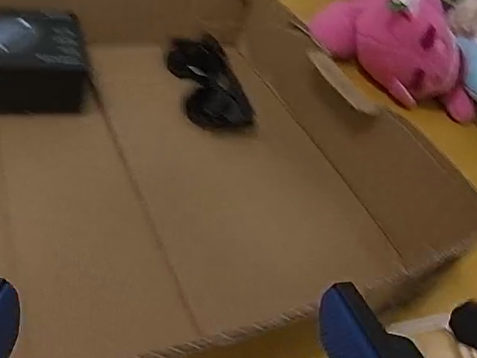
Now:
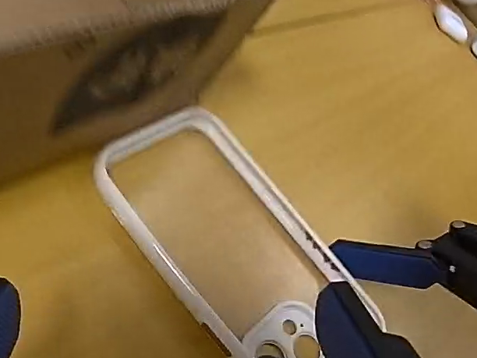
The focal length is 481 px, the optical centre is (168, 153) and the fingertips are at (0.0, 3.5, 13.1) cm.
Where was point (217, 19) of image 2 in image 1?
[461, 256]
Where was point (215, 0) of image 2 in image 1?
[464, 247]
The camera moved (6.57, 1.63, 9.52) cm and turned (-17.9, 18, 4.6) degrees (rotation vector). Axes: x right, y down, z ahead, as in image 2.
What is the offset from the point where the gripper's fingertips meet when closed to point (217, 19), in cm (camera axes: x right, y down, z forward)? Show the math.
Match in image 1: (461, 256)
Lens distortion: too large to triangulate
Depth ≈ 17.1 cm
Right of the camera = (x - centre x) · depth / focal length = (217 - 168) · 17.1 / 481 = 1.7 cm
Down from the camera = (y - centre y) · depth / focal length = (19 - 153) · 17.1 / 481 = -4.8 cm
Offset = (right, down, depth) - fingertips = (1.7, -4.8, 17.1) - (0.0, 3.5, 13.1) = (1.7, -8.3, 4.0) cm
Would the fingertips close on that exact spot? no
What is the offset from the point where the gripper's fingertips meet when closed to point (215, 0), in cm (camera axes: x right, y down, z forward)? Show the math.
Match in image 1: (464, 247)
Lens distortion: too large to triangulate
Depth ≈ 16.0 cm
Right of the camera ≈ 1.6 cm
Down from the camera ≈ -5.3 cm
Offset = (right, down, depth) - fingertips = (1.6, -5.3, 16.0) - (0.0, 3.5, 13.1) = (1.6, -8.8, 2.9) cm
Would the fingertips close on that exact spot? no
